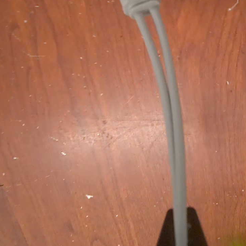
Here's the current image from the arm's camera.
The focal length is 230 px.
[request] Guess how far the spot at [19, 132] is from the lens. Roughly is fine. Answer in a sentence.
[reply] The z-distance from the camera to the spot at [19, 132] is 28 centimetres.
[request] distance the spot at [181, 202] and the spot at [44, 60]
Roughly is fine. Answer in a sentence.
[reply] The actual distance between the spot at [181, 202] and the spot at [44, 60] is close to 20 centimetres.
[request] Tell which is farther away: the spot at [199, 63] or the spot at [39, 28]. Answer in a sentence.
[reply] Checking the spot at [199, 63] against the spot at [39, 28], the farther from the camera turns out to be the spot at [39, 28].
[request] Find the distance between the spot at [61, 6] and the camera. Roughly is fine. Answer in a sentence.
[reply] The camera sees the spot at [61, 6] at a depth of 21 centimetres.
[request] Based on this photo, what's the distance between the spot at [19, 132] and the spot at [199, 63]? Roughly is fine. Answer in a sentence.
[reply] The straight-line distance between the spot at [19, 132] and the spot at [199, 63] is 20 centimetres.
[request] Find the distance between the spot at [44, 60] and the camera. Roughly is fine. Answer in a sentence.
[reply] Along the camera's viewing axis, the spot at [44, 60] is 23 centimetres out.
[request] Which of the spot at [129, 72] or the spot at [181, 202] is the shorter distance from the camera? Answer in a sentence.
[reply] For the spot at [129, 72] versus the spot at [181, 202], closer to the camera is the spot at [181, 202].
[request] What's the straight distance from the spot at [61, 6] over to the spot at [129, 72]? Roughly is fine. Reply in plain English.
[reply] Straight-line distance, the spot at [61, 6] to the spot at [129, 72]: 8 centimetres.
